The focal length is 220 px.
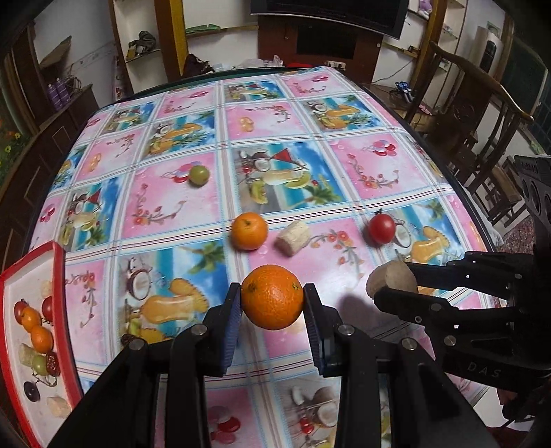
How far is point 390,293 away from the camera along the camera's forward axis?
12.3 centimetres

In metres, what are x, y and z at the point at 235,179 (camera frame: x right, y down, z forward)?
(-0.050, -0.056, 0.264)

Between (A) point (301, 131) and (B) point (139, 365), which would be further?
(A) point (301, 131)

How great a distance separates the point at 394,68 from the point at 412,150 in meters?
2.006

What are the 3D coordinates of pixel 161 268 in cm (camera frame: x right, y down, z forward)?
(-11.8, 4.5, 19.6)

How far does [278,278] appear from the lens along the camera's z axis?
10.8cm

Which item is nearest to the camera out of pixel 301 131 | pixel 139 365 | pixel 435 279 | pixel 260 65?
pixel 139 365

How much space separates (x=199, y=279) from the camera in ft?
0.633

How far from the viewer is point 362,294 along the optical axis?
19.1 centimetres

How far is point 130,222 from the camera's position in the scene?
0.223 m

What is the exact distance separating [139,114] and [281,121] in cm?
34.0

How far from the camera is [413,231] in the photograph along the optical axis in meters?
0.230

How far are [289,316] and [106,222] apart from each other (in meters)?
0.267

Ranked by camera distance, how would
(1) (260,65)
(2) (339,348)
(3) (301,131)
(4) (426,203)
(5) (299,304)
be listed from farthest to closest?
(1) (260,65), (3) (301,131), (4) (426,203), (5) (299,304), (2) (339,348)

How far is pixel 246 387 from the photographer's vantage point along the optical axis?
141mm

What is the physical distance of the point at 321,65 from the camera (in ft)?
4.426

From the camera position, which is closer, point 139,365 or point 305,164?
point 139,365

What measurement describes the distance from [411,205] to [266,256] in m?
0.206

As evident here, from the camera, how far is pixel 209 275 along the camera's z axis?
0.644 feet

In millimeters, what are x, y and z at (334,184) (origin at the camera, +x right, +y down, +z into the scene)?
(76, -50, 266)

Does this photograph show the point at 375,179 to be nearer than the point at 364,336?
No

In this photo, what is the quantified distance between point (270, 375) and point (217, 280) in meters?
0.101

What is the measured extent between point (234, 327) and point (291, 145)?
0.900 feet
